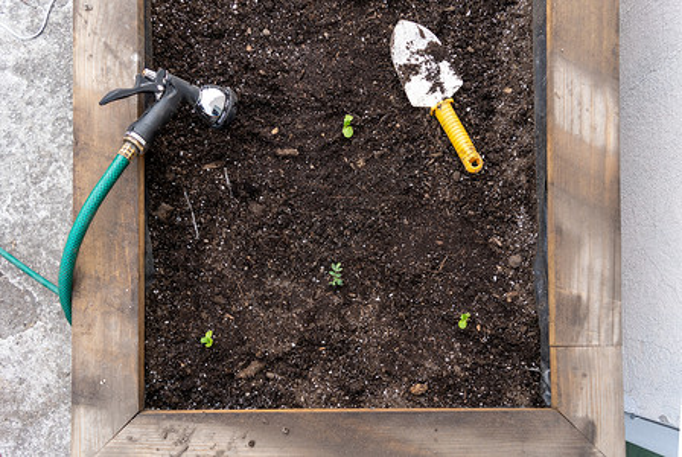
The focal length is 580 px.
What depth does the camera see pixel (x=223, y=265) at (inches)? 39.8
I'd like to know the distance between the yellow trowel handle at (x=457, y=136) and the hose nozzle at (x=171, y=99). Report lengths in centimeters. 47.3
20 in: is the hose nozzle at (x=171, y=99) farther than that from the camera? Yes.
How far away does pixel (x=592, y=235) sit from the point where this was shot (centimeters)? 95.0
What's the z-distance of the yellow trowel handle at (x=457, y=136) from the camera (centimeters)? 99.0
